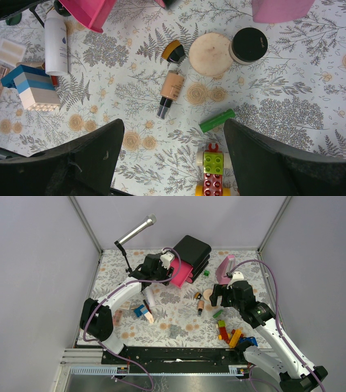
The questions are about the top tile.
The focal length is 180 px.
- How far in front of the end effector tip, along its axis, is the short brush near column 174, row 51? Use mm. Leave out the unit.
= 216
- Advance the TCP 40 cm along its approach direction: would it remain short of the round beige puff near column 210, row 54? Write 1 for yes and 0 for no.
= 0
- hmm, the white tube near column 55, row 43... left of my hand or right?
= left
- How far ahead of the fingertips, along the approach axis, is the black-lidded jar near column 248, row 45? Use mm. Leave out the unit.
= 192
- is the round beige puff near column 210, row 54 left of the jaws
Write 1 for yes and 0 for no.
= 0
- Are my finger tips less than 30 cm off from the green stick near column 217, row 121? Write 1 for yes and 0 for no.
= 1
